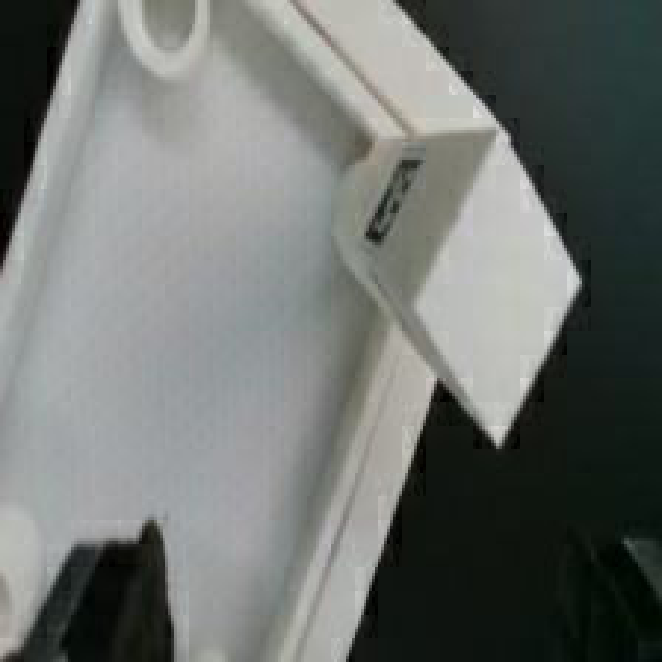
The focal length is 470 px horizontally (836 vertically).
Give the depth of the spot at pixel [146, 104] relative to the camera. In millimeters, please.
209 millimeters

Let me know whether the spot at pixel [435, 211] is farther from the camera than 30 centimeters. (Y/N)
N

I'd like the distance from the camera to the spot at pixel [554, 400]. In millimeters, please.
265 millimeters

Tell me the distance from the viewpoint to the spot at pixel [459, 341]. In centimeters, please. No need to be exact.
11 centimeters

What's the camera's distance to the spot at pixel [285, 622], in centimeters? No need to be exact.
23 centimeters

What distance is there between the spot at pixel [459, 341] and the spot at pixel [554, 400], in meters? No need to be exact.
0.18 meters

